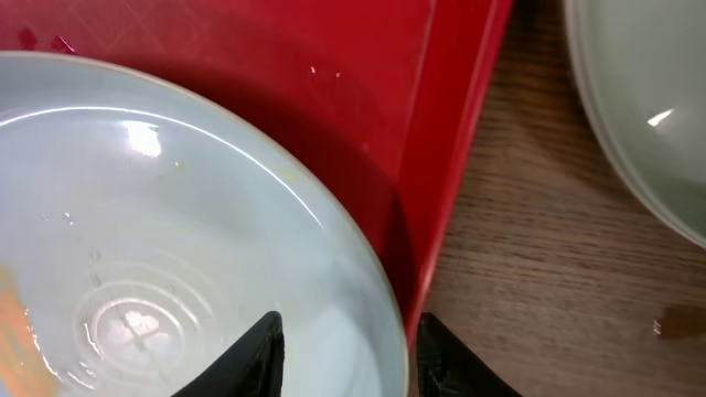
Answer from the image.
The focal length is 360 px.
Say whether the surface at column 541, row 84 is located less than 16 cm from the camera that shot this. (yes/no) yes
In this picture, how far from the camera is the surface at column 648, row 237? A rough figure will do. 12 cm
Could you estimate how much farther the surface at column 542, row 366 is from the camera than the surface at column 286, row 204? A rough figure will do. 4 cm
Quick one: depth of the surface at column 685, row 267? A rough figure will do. 12 cm
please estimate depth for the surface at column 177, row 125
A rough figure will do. 10 cm
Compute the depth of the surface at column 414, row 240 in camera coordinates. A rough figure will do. 11 cm
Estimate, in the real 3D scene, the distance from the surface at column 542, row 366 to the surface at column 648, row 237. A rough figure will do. 6 cm
